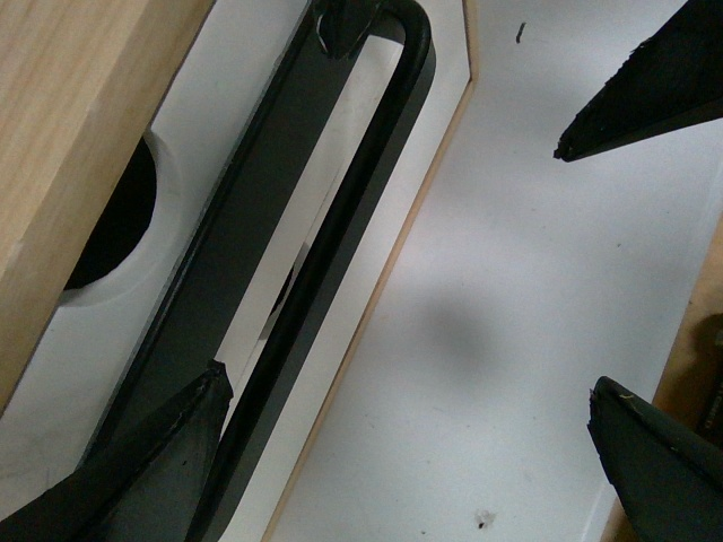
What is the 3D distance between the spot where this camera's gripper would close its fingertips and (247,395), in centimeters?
3.7

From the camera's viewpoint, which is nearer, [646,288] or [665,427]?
[665,427]

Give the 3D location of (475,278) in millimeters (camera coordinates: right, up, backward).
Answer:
(68, 0, -270)

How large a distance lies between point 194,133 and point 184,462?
70mm

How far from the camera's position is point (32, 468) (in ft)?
0.319

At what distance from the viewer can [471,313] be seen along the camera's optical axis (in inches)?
10.47

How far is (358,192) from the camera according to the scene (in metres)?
0.113

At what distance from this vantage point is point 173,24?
0.283ft

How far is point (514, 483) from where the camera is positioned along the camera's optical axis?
240 mm

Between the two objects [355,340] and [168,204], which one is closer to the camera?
[168,204]

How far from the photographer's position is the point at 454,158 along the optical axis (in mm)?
290

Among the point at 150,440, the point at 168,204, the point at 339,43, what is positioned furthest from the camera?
the point at 339,43

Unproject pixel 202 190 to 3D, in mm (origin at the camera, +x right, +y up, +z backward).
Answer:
(-39, 21, -110)

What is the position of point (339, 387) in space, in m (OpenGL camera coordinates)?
(-0.013, -0.068, -0.279)

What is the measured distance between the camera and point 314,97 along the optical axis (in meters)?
0.128

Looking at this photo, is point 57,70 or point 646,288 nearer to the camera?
point 57,70

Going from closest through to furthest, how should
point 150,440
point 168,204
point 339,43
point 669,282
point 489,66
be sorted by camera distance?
point 150,440 < point 168,204 < point 339,43 < point 669,282 < point 489,66

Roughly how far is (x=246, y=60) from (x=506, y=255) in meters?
0.200

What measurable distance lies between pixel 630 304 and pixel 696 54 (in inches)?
6.77

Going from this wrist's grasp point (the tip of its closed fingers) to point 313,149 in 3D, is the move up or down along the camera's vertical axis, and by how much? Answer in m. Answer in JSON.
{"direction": "up", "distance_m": 0.060}

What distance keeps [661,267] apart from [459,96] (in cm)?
15.5

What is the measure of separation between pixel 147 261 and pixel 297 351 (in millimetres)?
41

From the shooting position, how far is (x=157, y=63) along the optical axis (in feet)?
0.283

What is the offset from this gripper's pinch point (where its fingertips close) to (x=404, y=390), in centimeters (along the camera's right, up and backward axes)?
(1.7, -4.5, -16.6)

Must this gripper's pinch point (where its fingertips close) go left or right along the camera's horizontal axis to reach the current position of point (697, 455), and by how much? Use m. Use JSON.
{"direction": "right", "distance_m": 0.047}

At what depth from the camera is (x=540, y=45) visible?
289 mm

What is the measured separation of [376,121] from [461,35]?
0.164m
